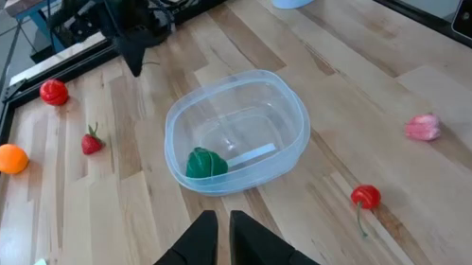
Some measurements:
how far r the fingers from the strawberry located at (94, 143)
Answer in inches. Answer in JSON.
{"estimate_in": 16.8}

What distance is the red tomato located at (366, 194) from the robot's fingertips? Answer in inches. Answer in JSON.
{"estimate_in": 9.3}

